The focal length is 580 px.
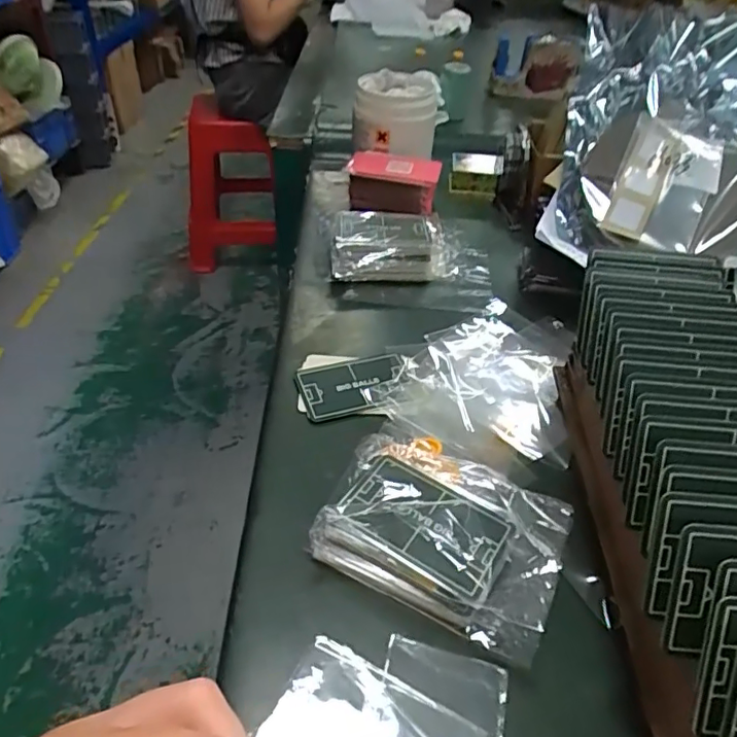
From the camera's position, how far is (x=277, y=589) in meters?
0.305

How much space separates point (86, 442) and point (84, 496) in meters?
0.148

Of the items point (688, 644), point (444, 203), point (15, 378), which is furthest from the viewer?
point (15, 378)

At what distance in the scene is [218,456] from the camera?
1.342 metres

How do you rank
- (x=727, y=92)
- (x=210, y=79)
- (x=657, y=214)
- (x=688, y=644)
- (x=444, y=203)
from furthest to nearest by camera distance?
(x=210, y=79) > (x=444, y=203) > (x=727, y=92) > (x=657, y=214) > (x=688, y=644)

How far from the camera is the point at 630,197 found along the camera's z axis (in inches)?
20.30

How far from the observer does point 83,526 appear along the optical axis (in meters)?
1.178

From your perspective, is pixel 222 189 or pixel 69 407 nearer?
pixel 69 407

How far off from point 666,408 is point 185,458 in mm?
1227

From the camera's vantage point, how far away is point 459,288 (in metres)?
0.533

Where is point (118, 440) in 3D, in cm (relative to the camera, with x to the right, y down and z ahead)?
(-58.9, 16.9, 136.1)

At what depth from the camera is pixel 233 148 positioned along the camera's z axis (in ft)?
5.973

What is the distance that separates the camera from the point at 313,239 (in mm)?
556

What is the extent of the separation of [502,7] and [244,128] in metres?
0.783

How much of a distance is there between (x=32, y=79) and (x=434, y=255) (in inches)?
89.47

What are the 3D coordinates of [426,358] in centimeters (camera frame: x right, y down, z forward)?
(4.4, -0.7, 43.8)

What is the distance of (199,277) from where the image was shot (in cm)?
196.8

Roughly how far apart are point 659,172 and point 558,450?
30.1 centimetres

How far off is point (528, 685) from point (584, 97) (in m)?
0.545

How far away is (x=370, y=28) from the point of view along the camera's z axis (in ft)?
3.960

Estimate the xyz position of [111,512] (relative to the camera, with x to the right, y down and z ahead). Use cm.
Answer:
(-53.6, 30.0, 120.5)

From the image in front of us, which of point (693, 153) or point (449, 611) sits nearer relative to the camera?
point (449, 611)

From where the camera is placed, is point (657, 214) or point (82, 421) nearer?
point (657, 214)
